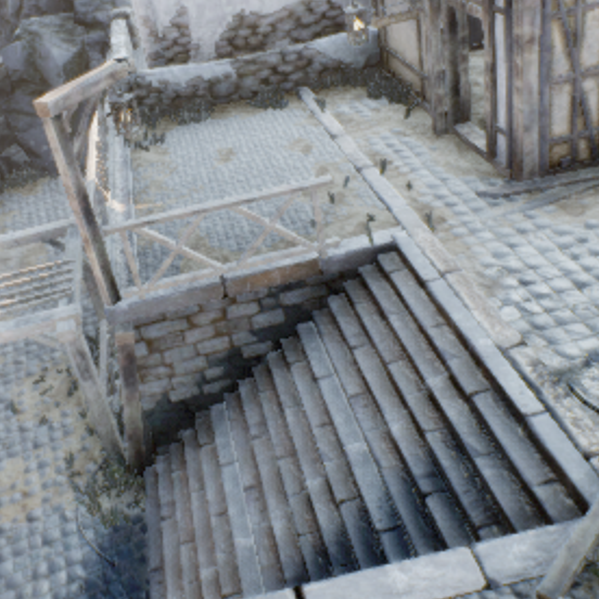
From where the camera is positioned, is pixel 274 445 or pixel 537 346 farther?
pixel 274 445

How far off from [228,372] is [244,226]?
7.10 ft

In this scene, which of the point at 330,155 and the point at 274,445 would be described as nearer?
the point at 274,445

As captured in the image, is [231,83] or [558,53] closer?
[558,53]

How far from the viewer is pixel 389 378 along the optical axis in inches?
342

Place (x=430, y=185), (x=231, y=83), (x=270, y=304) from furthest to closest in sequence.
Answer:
(x=231, y=83) → (x=430, y=185) → (x=270, y=304)

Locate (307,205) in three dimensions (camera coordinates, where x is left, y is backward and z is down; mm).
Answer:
(-69, -10761, -1506)

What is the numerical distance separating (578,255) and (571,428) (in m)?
2.83

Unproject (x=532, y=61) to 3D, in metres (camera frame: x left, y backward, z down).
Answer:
(-2.98, -9.27, -3.15)

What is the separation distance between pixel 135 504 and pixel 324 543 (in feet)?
12.8

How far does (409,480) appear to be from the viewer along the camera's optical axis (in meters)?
7.78

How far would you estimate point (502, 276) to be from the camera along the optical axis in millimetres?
8776

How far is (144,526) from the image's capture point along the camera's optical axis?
10535mm

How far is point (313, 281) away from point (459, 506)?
3647mm

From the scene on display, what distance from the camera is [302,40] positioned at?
48.0 ft

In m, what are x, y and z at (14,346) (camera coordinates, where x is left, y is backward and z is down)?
(6.09, -14.29, 0.97)

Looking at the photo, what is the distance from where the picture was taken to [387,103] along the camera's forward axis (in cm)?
1351

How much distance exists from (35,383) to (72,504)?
3.15 m

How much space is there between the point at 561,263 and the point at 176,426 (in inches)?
229

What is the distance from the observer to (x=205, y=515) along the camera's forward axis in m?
9.69

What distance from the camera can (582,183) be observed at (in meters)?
10.1

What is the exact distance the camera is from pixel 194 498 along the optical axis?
9.91 m

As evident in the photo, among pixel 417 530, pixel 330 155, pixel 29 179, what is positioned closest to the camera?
pixel 417 530
